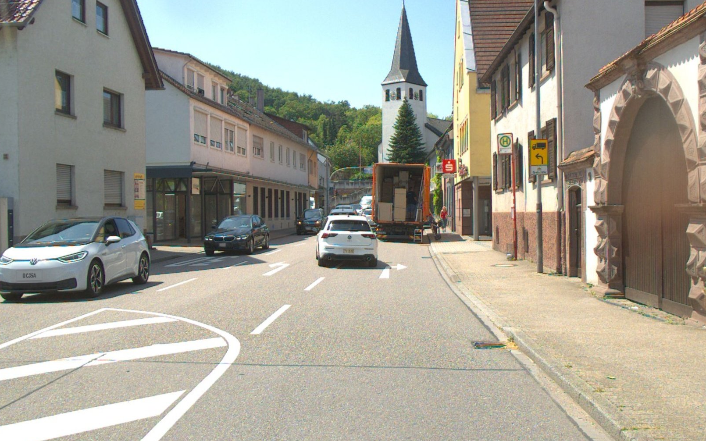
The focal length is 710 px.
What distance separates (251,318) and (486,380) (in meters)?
4.59

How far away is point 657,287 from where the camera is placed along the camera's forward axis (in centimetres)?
1211

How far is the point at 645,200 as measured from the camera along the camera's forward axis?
12.6 m

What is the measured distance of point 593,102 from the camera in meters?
16.6

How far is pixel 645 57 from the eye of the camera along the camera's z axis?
11465 millimetres

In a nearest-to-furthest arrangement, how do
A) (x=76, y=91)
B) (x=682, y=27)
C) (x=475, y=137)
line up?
(x=682, y=27) → (x=76, y=91) → (x=475, y=137)

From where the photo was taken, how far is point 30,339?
869 centimetres

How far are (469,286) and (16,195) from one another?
13951 millimetres

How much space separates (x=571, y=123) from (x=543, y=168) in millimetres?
1225

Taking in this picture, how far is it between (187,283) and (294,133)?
5020cm

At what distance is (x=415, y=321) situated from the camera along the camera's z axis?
1023 cm

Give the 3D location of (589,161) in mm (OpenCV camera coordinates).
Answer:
(4868, -1165, 14480)

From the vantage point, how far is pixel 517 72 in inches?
876

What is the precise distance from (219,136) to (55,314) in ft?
93.0

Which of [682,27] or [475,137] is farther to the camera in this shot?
[475,137]

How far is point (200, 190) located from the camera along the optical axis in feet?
121

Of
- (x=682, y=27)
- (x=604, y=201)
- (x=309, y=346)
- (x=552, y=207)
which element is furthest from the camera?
(x=552, y=207)

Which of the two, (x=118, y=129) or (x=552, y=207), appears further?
(x=118, y=129)

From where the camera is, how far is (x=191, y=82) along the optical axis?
123 ft

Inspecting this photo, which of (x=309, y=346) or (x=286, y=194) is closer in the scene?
(x=309, y=346)

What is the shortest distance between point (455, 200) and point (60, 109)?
2842cm

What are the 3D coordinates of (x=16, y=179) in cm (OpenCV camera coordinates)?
(-985, -114, 2085)

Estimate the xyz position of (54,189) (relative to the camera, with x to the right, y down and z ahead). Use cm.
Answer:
(-958, -95, 2290)
